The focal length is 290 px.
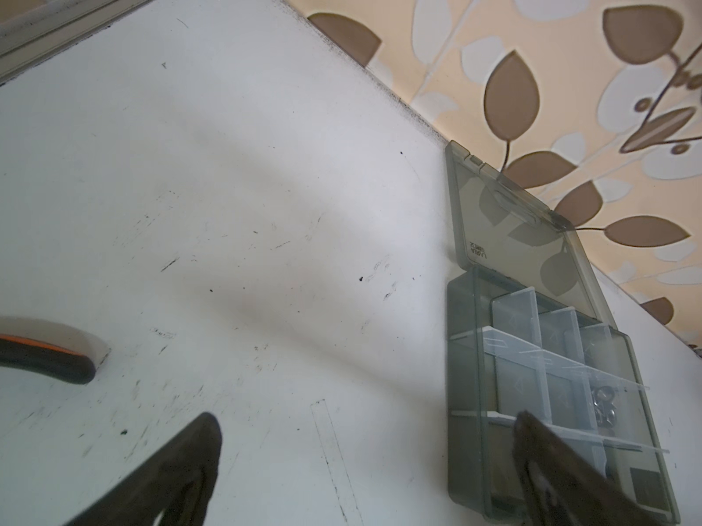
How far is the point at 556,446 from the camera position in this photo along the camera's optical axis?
0.246 feet

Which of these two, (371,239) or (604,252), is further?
(604,252)

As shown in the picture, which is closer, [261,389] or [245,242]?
[261,389]

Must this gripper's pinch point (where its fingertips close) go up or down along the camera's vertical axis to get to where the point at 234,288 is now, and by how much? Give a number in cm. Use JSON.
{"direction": "up", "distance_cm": 3.2}

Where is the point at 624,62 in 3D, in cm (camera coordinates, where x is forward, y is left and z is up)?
(32.7, -32.3, 22.1)

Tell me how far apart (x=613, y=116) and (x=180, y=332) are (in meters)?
0.541

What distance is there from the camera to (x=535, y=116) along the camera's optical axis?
40.2cm

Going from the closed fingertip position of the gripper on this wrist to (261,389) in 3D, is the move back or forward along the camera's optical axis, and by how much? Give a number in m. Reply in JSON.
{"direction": "forward", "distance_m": 0.119}

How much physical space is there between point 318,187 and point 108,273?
6.91 inches

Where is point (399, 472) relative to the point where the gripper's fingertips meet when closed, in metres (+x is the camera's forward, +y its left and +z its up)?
(0.140, -0.034, -0.108)

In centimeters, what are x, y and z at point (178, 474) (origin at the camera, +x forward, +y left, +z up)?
(7.7, 4.4, -5.0)

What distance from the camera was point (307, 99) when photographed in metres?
0.334

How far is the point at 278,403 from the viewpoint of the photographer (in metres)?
0.216

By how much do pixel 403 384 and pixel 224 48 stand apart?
357 mm

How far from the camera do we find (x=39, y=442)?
163 mm

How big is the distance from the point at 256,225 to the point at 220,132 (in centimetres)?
9.0

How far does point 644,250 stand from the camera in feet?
1.642

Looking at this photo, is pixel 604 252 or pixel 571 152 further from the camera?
pixel 604 252

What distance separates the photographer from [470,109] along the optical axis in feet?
1.388

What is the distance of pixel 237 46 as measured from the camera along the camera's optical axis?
0.315m

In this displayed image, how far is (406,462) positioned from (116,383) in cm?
21.2

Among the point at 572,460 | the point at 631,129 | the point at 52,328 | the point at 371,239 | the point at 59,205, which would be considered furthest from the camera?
the point at 631,129

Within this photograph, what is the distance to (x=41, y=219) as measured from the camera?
196 millimetres

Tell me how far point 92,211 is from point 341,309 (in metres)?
0.188

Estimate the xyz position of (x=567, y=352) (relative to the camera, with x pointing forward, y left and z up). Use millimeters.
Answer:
(318, -244, -95)

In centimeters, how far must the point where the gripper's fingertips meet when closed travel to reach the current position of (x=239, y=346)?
15.0

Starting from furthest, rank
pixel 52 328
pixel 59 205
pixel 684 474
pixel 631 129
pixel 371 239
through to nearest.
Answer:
pixel 684 474 > pixel 631 129 > pixel 371 239 > pixel 59 205 > pixel 52 328
